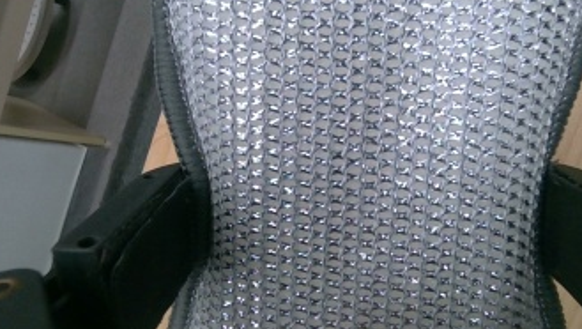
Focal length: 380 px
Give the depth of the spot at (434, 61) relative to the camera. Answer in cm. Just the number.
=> 7.3
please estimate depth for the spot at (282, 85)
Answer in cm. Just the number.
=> 7.6
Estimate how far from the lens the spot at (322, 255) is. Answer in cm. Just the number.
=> 8.1
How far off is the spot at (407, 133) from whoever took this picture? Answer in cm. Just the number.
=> 7.6
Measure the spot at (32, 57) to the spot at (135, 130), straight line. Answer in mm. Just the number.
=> 587
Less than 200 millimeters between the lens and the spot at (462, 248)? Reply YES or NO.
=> YES
